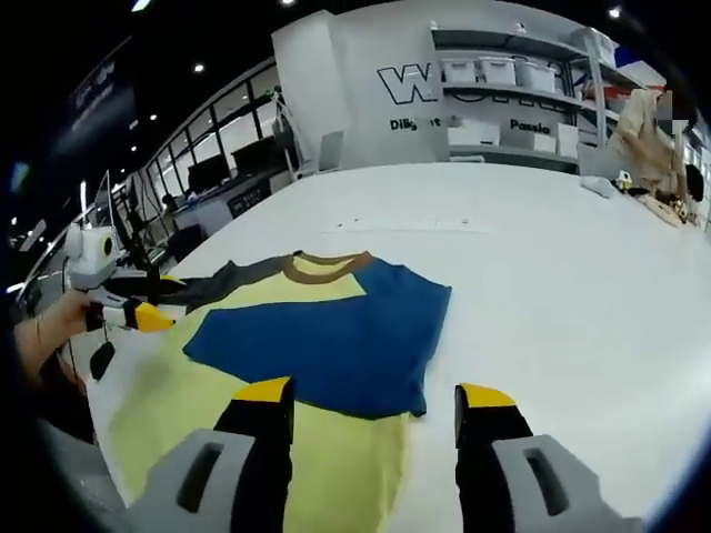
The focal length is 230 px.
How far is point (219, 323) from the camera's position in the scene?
24.3cm

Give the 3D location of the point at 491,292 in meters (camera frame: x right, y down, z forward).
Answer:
(0.138, 0.020, 0.222)

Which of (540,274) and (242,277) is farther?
(242,277)

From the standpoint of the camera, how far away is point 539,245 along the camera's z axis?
0.271 metres

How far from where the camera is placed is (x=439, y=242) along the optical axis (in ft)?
1.034

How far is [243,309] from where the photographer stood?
0.855 feet

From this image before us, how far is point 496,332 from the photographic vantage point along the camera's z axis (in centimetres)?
18.3

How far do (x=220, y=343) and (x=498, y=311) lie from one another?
294 millimetres

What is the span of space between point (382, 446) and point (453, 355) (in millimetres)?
93

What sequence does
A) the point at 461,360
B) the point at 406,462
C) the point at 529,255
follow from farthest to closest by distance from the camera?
the point at 529,255 → the point at 461,360 → the point at 406,462

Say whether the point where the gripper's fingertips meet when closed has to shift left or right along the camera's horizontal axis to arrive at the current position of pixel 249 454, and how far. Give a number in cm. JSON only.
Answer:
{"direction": "left", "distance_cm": 4.4}

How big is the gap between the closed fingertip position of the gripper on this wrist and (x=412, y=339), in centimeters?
7.0

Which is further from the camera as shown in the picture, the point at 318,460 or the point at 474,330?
the point at 474,330

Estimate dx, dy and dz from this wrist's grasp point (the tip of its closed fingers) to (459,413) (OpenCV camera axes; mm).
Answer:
(31, 6, -45)

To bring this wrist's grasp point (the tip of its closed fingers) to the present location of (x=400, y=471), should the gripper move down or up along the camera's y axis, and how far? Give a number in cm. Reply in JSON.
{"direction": "down", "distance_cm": 7.2}

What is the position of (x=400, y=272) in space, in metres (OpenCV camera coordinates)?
(0.045, -0.001, 0.270)

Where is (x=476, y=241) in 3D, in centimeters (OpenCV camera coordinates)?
(16.2, -4.6, 30.4)

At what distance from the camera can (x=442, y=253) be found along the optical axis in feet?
0.957

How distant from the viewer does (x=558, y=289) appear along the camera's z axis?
20.1 centimetres

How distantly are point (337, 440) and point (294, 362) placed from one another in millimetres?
81

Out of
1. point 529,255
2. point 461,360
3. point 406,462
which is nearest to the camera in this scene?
point 406,462

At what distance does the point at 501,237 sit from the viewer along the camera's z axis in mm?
303

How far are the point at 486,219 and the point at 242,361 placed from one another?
0.405 metres

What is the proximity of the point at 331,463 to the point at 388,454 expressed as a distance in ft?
0.126

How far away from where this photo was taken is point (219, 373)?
0.187 m

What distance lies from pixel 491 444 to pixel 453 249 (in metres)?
0.271

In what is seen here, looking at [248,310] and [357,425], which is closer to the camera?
[357,425]
